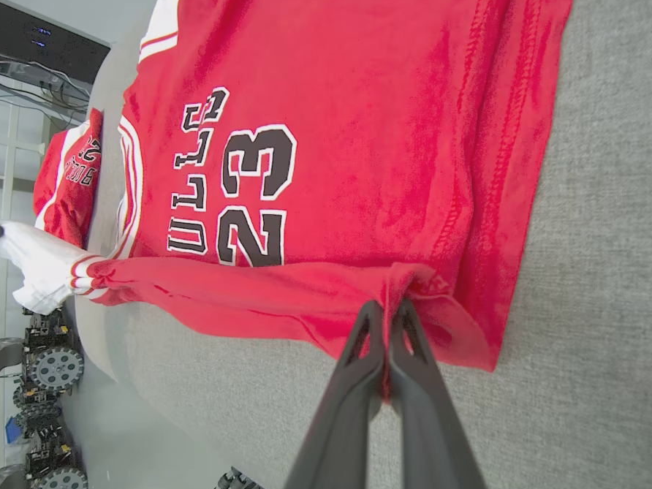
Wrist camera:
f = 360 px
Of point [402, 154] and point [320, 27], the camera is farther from point [320, 27].
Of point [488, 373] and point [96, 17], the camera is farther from point [96, 17].
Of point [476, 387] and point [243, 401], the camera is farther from point [243, 401].
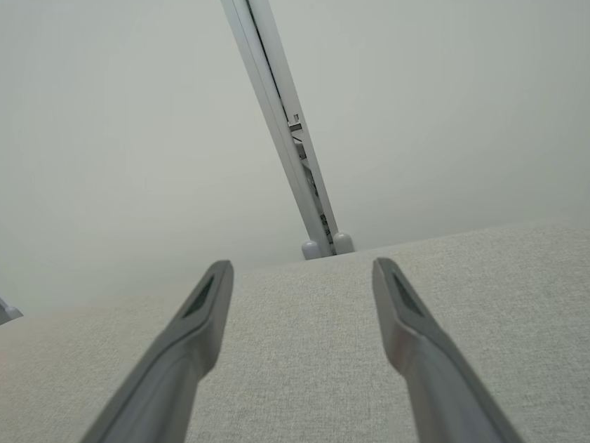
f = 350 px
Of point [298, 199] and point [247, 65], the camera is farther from point [298, 199].
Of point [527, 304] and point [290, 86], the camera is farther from point [290, 86].
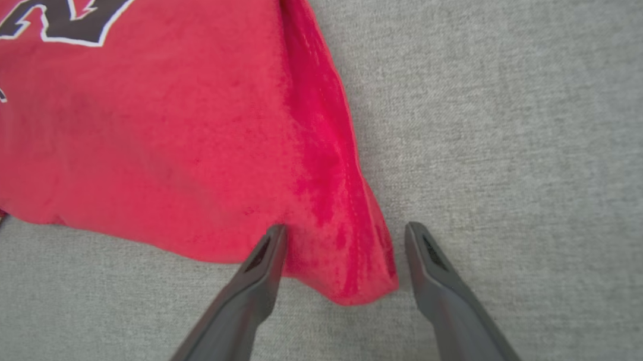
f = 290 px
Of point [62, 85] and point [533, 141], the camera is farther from point [62, 85].
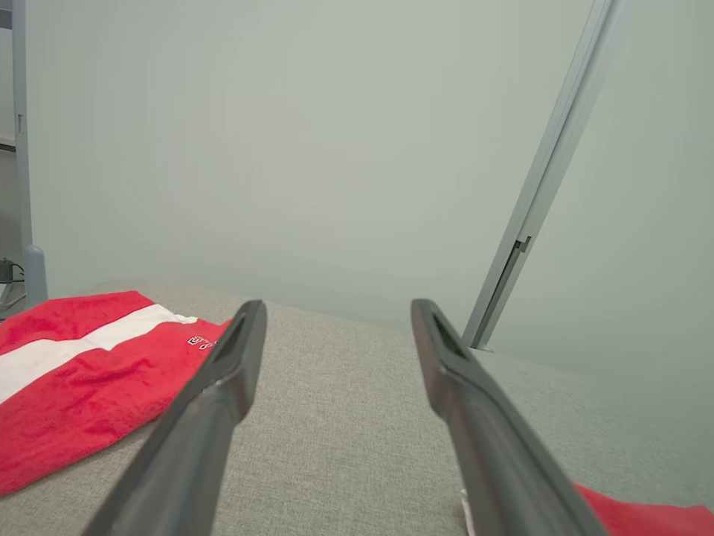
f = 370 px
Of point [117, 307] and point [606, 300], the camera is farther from point [606, 300].
